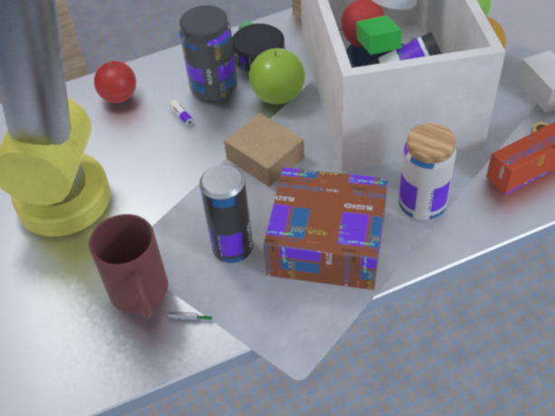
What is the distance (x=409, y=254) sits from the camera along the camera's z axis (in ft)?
3.158

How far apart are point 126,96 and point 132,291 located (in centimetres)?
37.5

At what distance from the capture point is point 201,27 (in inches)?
42.25

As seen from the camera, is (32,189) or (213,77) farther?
(213,77)

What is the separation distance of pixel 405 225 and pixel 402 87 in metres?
0.175

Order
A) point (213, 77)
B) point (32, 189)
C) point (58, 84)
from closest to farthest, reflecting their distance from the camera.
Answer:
1. point (58, 84)
2. point (32, 189)
3. point (213, 77)

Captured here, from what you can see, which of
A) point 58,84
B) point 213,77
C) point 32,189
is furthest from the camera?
point 213,77

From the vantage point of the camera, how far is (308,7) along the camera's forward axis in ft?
3.692

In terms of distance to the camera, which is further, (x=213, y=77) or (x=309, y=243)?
(x=213, y=77)

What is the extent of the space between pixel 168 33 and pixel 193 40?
172.1cm

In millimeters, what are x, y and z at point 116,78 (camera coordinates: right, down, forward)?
(-239, -193, 1128)

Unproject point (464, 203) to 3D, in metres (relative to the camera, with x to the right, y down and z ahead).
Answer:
(0.244, -0.006, 1.010)

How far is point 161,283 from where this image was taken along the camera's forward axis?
0.922 m

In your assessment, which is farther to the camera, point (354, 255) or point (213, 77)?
point (213, 77)

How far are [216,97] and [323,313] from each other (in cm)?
40.5

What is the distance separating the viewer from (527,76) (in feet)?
3.677

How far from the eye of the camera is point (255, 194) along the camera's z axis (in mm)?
1038

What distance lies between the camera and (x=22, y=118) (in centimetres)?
87.5

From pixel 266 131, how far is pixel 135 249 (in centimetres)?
25.2

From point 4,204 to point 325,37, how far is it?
49.6 cm

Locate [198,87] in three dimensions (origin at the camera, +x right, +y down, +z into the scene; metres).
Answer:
(-0.119, -0.181, 1.142)

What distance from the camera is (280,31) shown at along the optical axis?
1.209 m

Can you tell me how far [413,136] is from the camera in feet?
3.023
